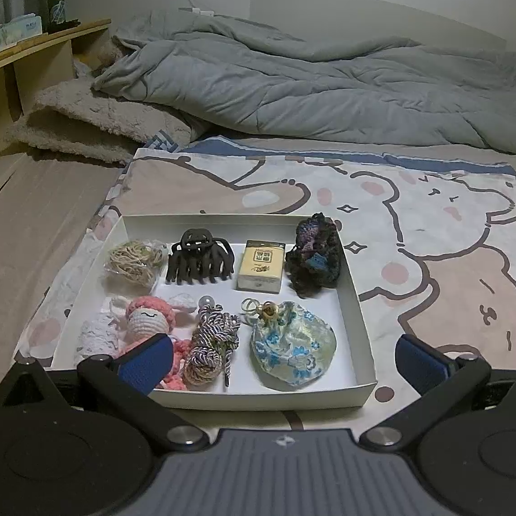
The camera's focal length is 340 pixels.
If a laser pointer's dot moved from the pink crochet doll to the floral pouch on a screen displaying this picture, would it travel right or left?
=> right
In the camera's view, which way would the pink crochet doll need to slide to line up with the dark scrunchie: right or left?
=> right
Suppose the image is rotated 180 degrees. Which of the dark scrunchie or the floral pouch would end up nearer the top edge?
=> the floral pouch
